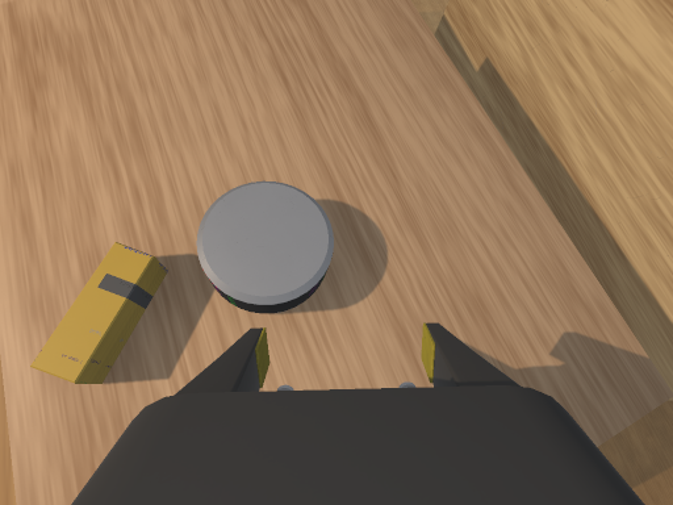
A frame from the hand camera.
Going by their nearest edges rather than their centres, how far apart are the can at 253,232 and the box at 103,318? 25 millimeters
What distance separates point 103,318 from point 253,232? 93 millimeters
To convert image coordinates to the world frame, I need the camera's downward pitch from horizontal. 67 degrees
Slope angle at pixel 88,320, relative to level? 0 degrees
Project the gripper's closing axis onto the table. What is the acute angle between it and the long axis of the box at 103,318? 70 degrees
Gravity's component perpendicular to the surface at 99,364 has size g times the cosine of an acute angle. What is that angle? 90 degrees
